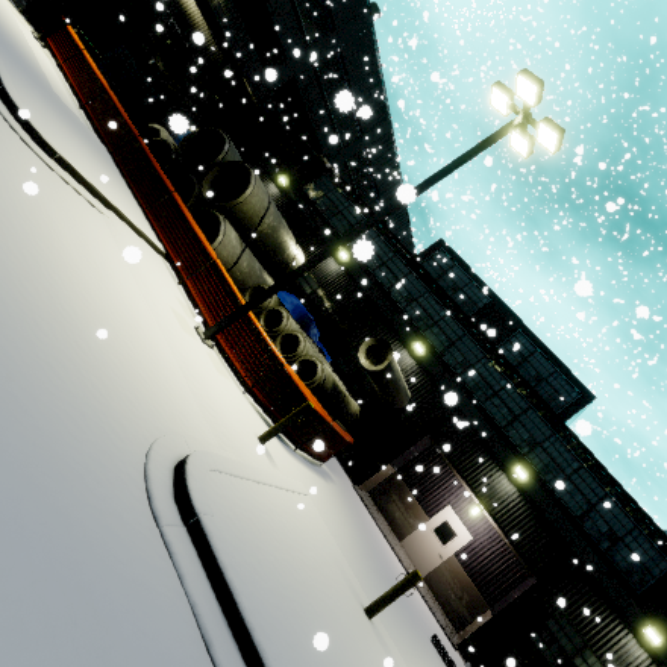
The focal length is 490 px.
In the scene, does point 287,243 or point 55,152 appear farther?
point 287,243

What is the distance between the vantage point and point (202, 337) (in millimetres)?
11654

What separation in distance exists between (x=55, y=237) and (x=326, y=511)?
8.24 metres

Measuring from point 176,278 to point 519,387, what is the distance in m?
13.1

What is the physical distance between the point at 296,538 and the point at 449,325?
1411cm

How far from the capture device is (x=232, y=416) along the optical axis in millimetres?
9889

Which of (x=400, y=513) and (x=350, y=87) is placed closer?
(x=400, y=513)

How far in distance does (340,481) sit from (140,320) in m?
10.0

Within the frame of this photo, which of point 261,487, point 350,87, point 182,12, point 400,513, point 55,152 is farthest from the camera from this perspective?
point 350,87

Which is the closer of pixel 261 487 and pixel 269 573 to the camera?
pixel 269 573

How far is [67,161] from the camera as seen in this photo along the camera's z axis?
10.5m

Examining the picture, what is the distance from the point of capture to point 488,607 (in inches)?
704

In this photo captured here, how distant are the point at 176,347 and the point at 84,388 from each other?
403 cm

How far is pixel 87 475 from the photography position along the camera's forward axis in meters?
4.70

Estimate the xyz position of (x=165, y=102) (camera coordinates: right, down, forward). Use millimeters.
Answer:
(-8532, -11926, 25235)

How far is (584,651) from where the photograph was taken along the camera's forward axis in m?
15.2

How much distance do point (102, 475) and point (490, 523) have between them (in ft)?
57.1

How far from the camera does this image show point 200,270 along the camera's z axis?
43.6 ft

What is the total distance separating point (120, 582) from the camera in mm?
4163

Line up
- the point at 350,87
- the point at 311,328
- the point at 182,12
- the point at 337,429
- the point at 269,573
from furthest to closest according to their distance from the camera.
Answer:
1. the point at 350,87
2. the point at 182,12
3. the point at 311,328
4. the point at 337,429
5. the point at 269,573

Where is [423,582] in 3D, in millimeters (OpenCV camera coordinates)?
(3453, 9369, 18398)

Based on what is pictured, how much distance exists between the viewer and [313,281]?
2298 cm

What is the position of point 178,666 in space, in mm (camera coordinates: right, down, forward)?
(-1250, 2707, 4150)
